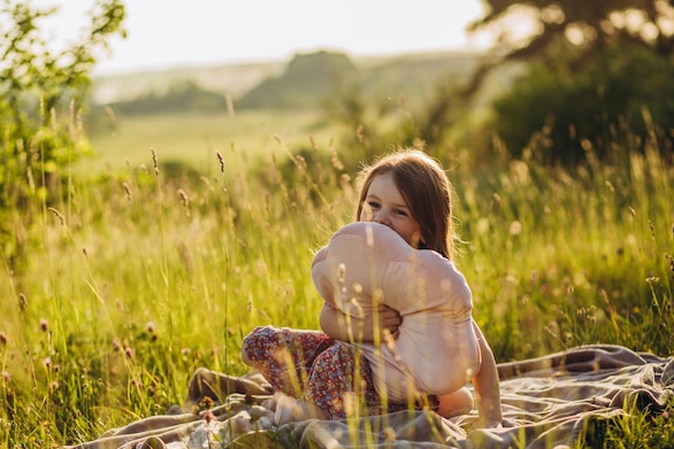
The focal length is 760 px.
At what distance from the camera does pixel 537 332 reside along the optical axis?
14.4ft

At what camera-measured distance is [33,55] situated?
16.1 feet

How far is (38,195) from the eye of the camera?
502cm

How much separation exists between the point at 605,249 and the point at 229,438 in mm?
3602

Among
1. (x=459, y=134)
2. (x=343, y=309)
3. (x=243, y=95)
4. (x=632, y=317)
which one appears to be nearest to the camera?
(x=343, y=309)

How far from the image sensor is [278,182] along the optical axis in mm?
4185

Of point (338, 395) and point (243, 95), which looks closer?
point (338, 395)

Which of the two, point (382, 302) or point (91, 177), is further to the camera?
point (91, 177)

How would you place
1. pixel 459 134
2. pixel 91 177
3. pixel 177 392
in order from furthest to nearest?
pixel 459 134 → pixel 91 177 → pixel 177 392

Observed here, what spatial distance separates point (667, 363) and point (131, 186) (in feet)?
10.2

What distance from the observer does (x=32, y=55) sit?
16.1 ft

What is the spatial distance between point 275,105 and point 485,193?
1840 inches

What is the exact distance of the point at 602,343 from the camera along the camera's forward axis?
4.10 meters

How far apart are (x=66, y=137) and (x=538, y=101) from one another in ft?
31.1

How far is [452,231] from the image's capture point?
3.18 m

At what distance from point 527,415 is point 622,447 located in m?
0.57

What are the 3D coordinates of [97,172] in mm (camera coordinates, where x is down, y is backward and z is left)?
(-385, -5639, 1782)

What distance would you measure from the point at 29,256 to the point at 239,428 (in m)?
2.80

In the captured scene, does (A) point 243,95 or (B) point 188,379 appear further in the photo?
(A) point 243,95

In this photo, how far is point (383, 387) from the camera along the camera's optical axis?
2800mm

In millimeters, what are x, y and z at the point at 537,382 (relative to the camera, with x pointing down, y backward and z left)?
(772, -3703, -976)

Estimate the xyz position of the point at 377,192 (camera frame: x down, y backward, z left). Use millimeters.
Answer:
(-126, -2977, -160)

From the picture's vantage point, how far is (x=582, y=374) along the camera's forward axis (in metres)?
3.64
